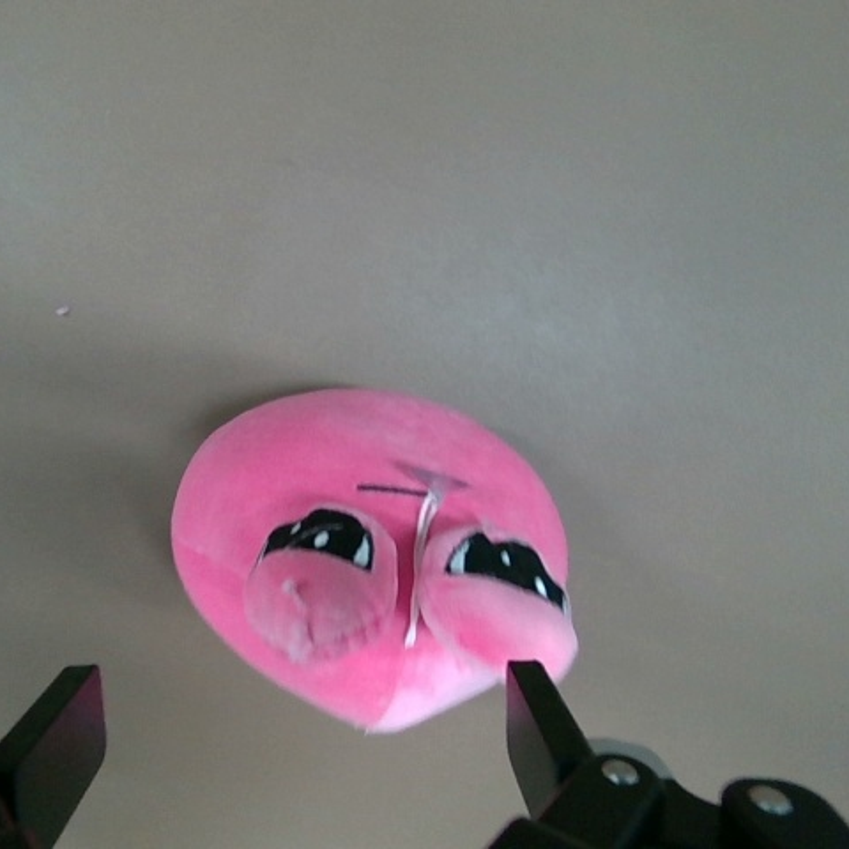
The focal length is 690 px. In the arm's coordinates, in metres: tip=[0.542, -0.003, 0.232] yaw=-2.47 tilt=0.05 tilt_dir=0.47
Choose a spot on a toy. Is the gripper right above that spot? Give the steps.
Toy: at (365, 513)
Going straight down, the gripper lands at: (318, 617)
Error right in the picture: about 0.013 m
Error up in the picture: about 0.018 m
Picture right, in the arm's axes = (cos(yaw), sin(yaw)) = (cos(-2.47), sin(-2.47)) = (-0.783, -0.622)
Picture up, in the arm's axes = (-sin(yaw), cos(yaw)) = (0.622, -0.783)
Move = error right * picture right + error up * picture up = 0.013 * (-0.783, -0.622) + 0.018 * (0.622, -0.783) = (0.001, -0.022) m
Goal = tip + move = (0.542, -0.003) + (0.001, -0.022) = (0.543, -0.025) m
Distance to move = sqrt(0.001^2 + (-0.022)^2) = 0.022 m
Lined up (within 0.02 m)? 0.022 >= 0.02, so no
